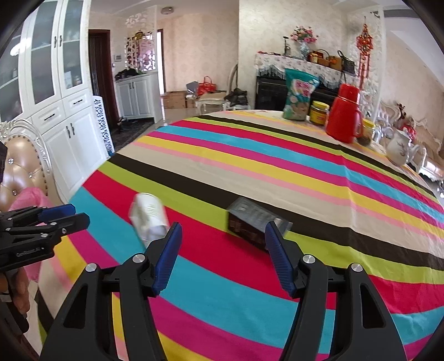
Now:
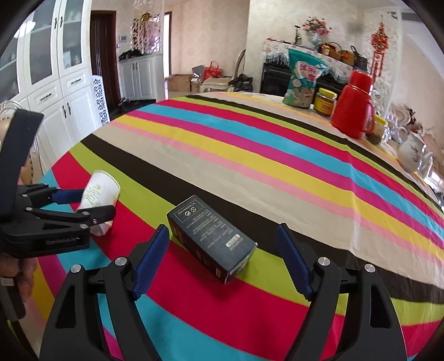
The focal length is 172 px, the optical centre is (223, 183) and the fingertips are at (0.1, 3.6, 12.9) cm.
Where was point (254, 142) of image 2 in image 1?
[268, 156]
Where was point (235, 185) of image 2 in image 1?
[263, 190]
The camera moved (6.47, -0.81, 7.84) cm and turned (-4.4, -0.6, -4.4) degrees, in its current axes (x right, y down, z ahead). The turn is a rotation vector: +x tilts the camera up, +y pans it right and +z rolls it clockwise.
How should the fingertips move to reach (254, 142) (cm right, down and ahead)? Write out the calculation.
In image 1: (268, 156)
Lens distortion: too large to triangulate
Depth by eye ~ 34.7 cm
Right of the camera ~ 6.4 cm
Down from the camera ~ -8.7 cm
From the fingertips = (right, down, depth) - fingertips = (6.4, -8.7, 34.7) - (0.1, 3.6, 12.9) = (6.3, -12.3, 21.8) cm
If I closed now, would that point be between the fingertips? no
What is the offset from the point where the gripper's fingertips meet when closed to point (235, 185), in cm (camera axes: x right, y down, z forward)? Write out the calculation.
In image 1: (263, 190)
Lens distortion: small
With the camera's turn undone = (263, 190) rotated by (4.4, 0.6, 4.4) degrees = (265, 180)
Parallax in x = 265 - 235 = 30 px
Pixels from centre = 265 - 223 = 42 px
Depth = (focal length * move right - pixels from centre * move ahead) / parallax = (172 * 6.47 - 42 * 7.84) / 30 = (1112.84 - 329.28) / 30 = 783.56 / 30 = 26.1 cm
Right of the camera = (x - centre x) * depth / focal length = (235 - 223) * 26.1 / 172 = 1.8 cm
Down from the camera = (y - centre y) * depth / focal length = (185 - 183) * 26.1 / 172 = 0.3 cm
From the fingertips = (right, down, depth) - fingertips = (1.8, 0.3, 26.1) - (0.1, 3.6, 12.9) = (1.7, -3.3, 13.2) cm
If I closed now, would that point be between the fingertips? no
